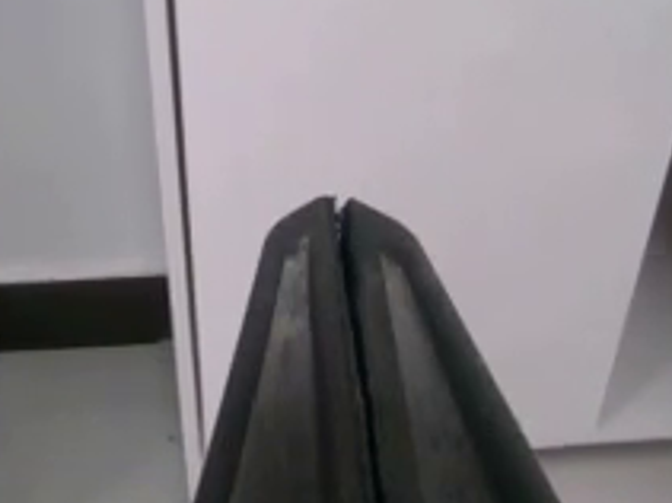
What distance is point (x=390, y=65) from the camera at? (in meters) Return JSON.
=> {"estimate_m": 0.453}
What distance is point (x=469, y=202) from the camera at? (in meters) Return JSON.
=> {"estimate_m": 0.504}
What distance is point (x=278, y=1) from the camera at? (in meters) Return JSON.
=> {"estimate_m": 0.429}
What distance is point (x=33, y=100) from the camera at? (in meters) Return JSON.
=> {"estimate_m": 0.725}
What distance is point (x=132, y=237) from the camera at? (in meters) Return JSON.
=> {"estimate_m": 0.803}
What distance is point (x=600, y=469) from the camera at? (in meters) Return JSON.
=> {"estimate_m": 0.716}
